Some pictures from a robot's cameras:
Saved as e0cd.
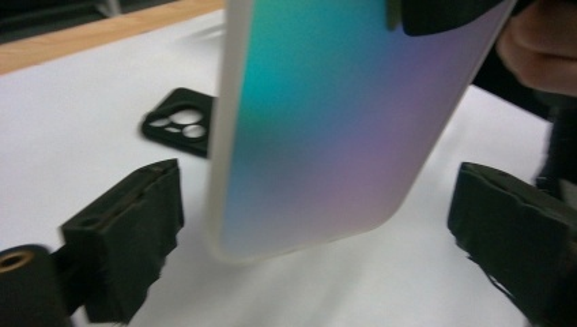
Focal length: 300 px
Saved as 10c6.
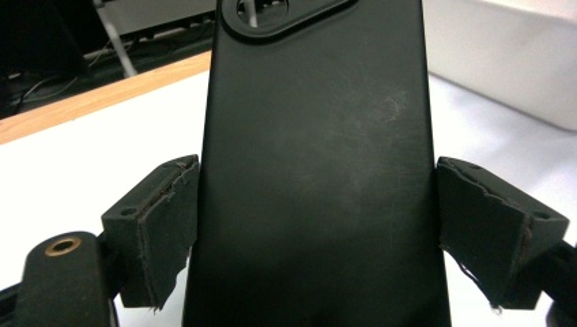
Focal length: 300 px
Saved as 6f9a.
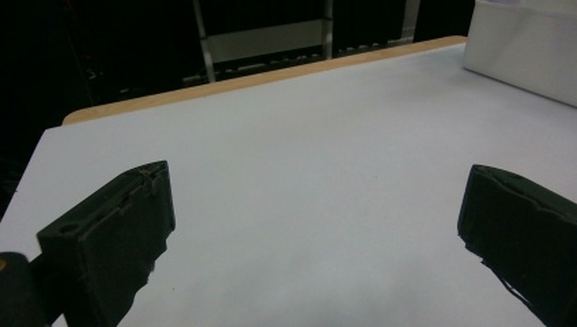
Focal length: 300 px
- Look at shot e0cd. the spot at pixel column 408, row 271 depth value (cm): 22.9
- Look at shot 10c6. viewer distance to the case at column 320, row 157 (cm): 8.6
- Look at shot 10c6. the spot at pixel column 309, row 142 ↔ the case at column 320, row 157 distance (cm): 0.5
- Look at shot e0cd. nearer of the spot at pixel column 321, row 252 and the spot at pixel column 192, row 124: spot at pixel column 321, row 252
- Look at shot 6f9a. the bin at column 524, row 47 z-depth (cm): 36.7
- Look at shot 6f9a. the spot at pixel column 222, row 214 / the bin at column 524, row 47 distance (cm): 41.6
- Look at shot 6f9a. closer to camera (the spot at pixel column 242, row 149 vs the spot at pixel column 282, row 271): spot at pixel column 282, row 271
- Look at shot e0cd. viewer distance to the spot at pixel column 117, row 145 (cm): 26.2
